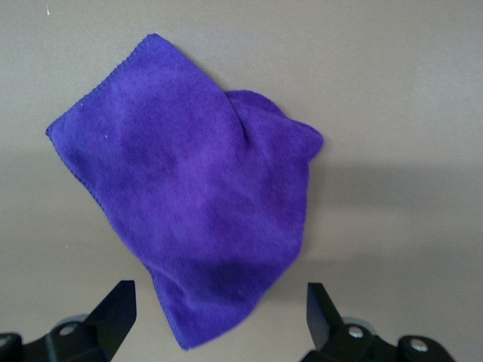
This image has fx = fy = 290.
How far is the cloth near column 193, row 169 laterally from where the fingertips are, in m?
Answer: Left by 0.020 m.
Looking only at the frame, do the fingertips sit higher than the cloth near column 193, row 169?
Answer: No.
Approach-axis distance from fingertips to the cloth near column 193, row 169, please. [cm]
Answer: 2.8 cm.
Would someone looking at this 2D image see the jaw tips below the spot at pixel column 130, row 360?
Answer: No.
